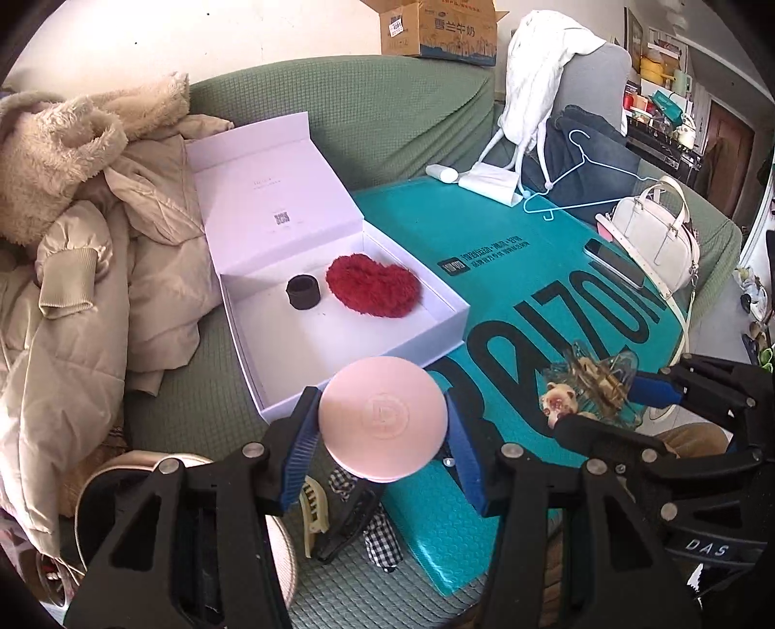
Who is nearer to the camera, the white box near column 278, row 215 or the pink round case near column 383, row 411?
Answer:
Going with the pink round case.
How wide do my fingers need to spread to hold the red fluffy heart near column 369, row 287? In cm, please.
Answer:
Somewhere near 7.2 cm.
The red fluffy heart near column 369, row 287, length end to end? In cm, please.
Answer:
It measures roughly 13.1 cm.
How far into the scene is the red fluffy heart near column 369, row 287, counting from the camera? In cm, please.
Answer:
About 38.7 cm.
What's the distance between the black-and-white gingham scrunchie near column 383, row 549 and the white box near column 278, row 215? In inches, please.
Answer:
~18.9 in
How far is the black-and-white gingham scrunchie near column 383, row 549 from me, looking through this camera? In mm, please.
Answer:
Its depth is about 200 mm.
